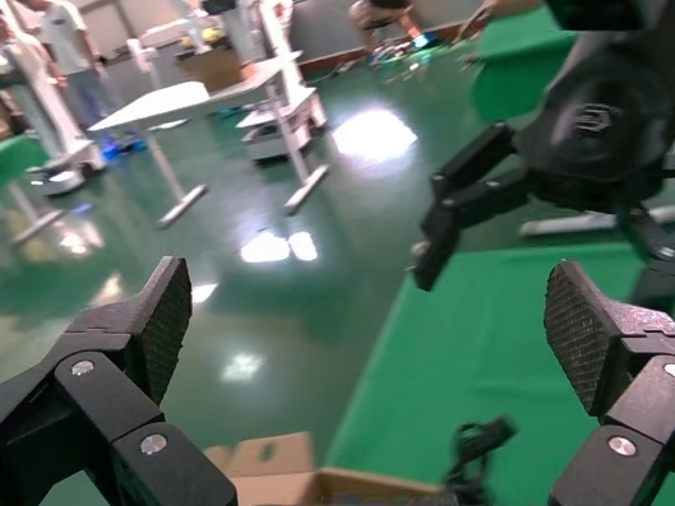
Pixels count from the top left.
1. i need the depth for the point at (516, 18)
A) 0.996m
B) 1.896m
B
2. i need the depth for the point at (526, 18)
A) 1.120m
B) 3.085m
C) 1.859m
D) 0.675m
C
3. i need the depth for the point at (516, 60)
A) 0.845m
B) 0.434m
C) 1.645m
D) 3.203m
C
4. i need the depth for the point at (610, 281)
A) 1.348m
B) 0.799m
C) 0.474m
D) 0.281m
B
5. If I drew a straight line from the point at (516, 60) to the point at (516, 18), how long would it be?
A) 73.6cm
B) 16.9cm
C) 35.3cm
C
